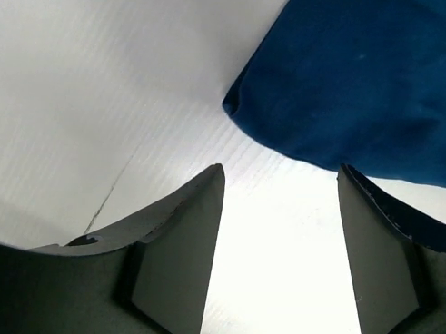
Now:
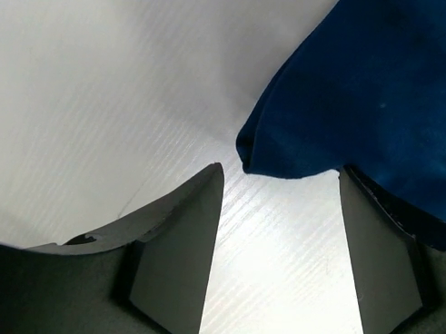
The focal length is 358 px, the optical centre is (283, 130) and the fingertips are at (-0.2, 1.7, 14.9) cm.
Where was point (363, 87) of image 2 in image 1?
[342, 41]
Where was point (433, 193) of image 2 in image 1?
[412, 134]
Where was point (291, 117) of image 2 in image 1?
[275, 76]
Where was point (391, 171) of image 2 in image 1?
[372, 117]
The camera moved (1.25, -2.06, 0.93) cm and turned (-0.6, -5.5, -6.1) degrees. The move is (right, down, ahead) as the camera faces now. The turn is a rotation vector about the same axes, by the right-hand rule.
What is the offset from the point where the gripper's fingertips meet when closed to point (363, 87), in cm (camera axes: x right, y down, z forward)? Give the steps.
In image 1: (342, 41)
Lens distortion: small
Without the rotation = (342, 41) rotated by (0.6, 5.5, 6.1) degrees = (388, 44)
Disparity in y = 44 − 87 = -43 px
Pixels from centre = 44 − 130 = -86 px
Depth = (focal length × move down − pixels from centre × move ahead) ÷ disparity = (358 × (-2.06) − (-86) × 0.93) ÷ (-43) = (-737.48 − (-79.98)) ÷ (-43) = -657.5 ÷ (-43) = 15.3 cm
Right of the camera = (x − centre x) × depth ÷ focal length = (363 − 283) × 15.3 ÷ 358 = 3.4 cm
Down from the camera = (y − centre y) × depth ÷ focal length = (87 − 130) × 15.3 ÷ 358 = -1.8 cm
From the fingertips = (right, down, depth) − fingertips = (3.4, -1.8, 15.3) − (-0.2, 1.7, 14.9) = (3.6, -3.5, 0.4) cm
If I closed now, would that point be between the fingertips? no
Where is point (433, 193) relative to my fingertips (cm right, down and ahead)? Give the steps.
In image 1: (412, 134)
Lens distortion: small
Without the rotation = (412, 134) rotated by (0.6, 5.5, 6.1) degrees = (451, 146)
Disparity in y = 146 − 193 = -47 px
Pixels from centre = 146 − 130 = 16 px
Depth = (focal length × move down − pixels from centre × move ahead) ÷ disparity = (358 × (-2.06) − 16 × 0.93) ÷ (-47) = (-737.48 − 14.88) ÷ (-47) = -752.36 ÷ (-47) = 16.0 cm
Right of the camera = (x − centre x) × depth ÷ focal length = (433 − 283) × 16.0 ÷ 358 = 6.7 cm
Down from the camera = (y − centre y) × depth ÷ focal length = (193 − 130) × 16.0 ÷ 358 = 2.8 cm
From the fingertips = (right, down, depth) − fingertips = (6.7, 2.8, 16.0) − (-0.2, 1.7, 14.9) = (6.9, 1.1, 1.1) cm
If I closed now, would that point be between the fingertips? no
